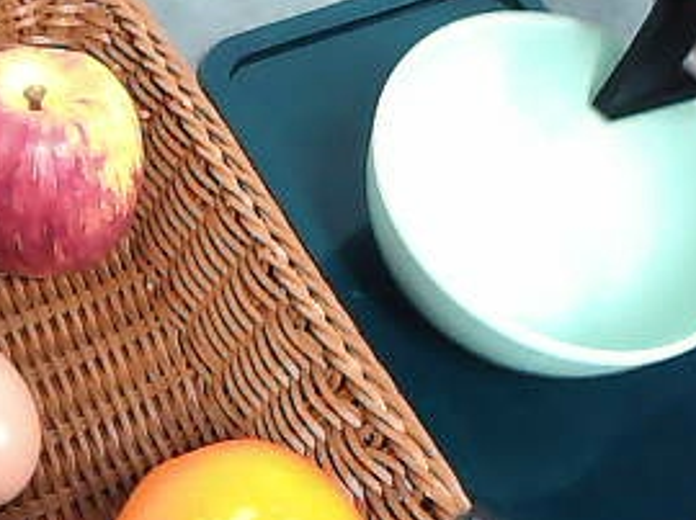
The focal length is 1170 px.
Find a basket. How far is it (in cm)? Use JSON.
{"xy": [207, 333], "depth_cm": 39.9}
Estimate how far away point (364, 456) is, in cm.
34.9
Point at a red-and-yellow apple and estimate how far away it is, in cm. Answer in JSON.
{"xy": [37, 135], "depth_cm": 36.3}
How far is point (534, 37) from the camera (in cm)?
44.6
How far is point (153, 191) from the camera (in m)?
0.419
